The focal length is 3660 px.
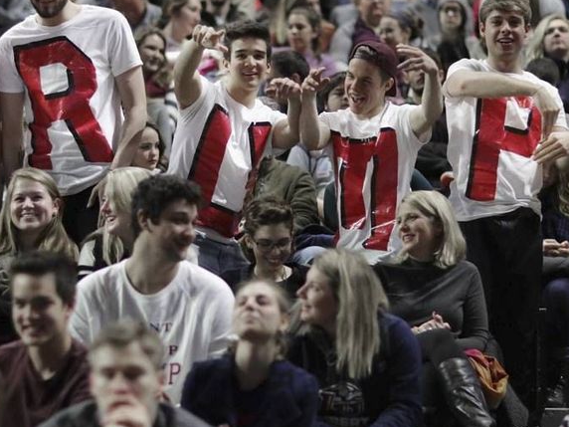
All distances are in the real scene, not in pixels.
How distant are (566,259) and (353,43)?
7355 mm

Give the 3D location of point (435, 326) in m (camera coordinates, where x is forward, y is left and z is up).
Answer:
(15.73, -0.65, -0.49)

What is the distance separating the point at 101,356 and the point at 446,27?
1406 cm

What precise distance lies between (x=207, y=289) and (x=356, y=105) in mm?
3285

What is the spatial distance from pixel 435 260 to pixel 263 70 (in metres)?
1.45

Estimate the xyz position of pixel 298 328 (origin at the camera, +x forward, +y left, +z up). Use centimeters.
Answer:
(1439, -6, -45)

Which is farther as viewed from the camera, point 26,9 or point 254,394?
point 26,9

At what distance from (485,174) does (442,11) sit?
8.67 metres

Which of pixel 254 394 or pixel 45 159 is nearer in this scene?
pixel 254 394

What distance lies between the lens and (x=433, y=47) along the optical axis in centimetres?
2544

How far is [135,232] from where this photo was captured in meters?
14.5

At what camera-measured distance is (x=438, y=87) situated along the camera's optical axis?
1649 centimetres

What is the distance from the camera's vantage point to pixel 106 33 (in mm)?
16489

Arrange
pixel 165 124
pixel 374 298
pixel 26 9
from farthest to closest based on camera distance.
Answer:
pixel 26 9
pixel 165 124
pixel 374 298

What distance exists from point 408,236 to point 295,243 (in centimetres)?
204

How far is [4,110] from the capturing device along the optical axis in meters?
16.7

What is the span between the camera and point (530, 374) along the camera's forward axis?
55.8 ft

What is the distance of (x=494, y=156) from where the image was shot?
55.5ft

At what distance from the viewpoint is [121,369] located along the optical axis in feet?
37.0

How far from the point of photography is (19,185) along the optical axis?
50.9 feet

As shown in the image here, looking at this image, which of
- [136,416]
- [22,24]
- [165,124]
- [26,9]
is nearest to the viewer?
[136,416]

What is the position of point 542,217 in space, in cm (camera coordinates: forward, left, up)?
(1835, -129, -2)

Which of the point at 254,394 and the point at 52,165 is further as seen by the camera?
the point at 52,165
